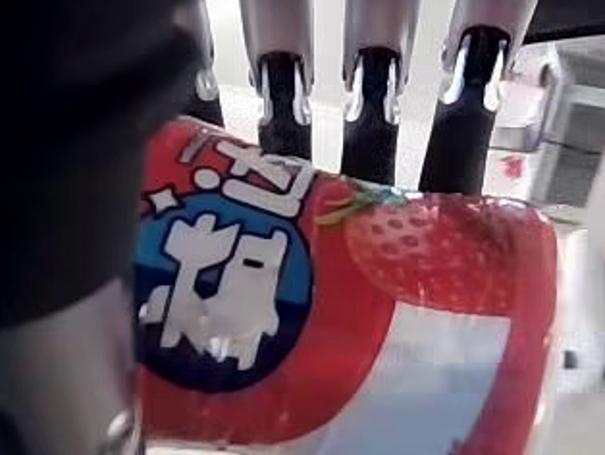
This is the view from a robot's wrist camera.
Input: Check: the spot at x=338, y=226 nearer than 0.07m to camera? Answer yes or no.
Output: No.
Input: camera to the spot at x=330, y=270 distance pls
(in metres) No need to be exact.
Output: 0.10
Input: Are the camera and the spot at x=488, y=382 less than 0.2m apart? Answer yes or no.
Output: Yes.
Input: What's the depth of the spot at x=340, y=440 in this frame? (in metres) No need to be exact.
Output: 0.10
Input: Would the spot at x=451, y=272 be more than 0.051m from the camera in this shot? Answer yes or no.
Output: Yes.
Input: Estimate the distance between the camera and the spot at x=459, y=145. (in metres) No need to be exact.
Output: 0.15
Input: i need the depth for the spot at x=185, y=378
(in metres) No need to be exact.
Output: 0.10
